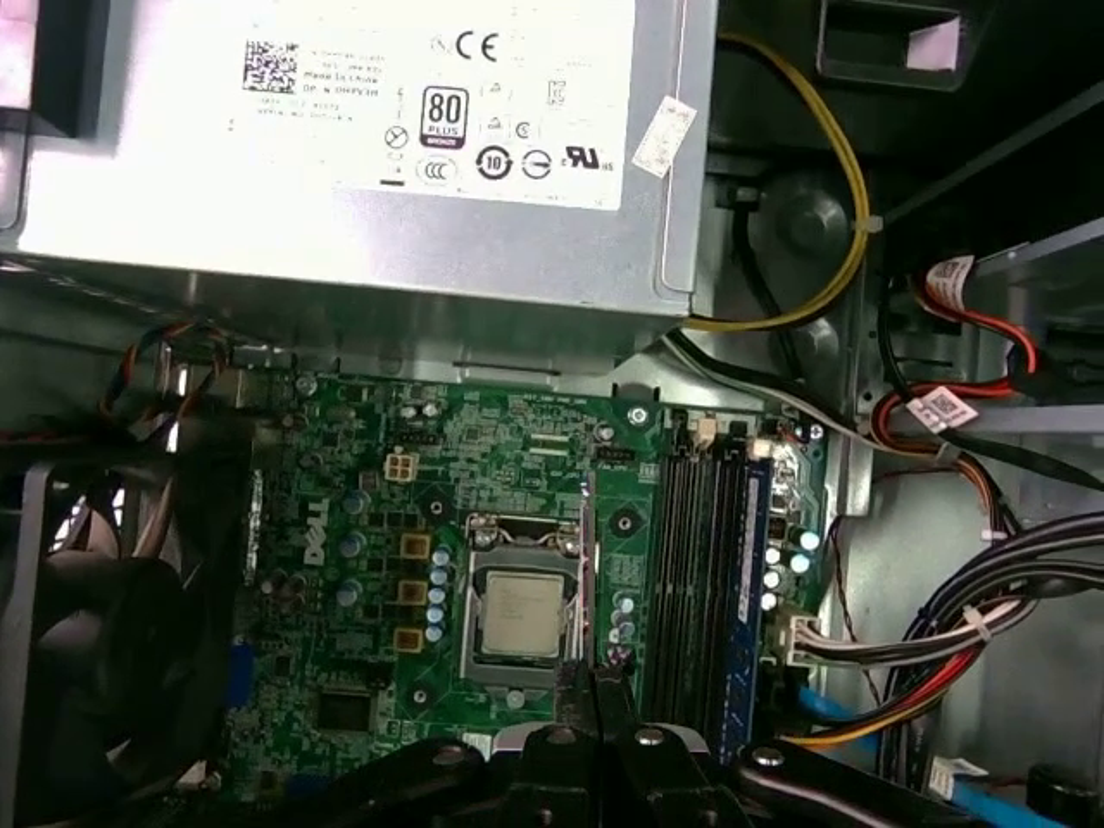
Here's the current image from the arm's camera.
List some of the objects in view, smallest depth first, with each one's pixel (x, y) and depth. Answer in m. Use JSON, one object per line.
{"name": "black cooling fan", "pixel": [118, 580], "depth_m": 0.160}
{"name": "red cable", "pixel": [1003, 326], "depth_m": 0.206}
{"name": "red cable", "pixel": [999, 388], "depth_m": 0.213}
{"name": "black cable bundle", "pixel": [1015, 568], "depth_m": 0.220}
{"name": "red cable", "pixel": [956, 666], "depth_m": 0.222}
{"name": "silver computer processor", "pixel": [523, 616], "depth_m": 0.266}
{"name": "green motherboard", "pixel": [423, 559], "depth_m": 0.270}

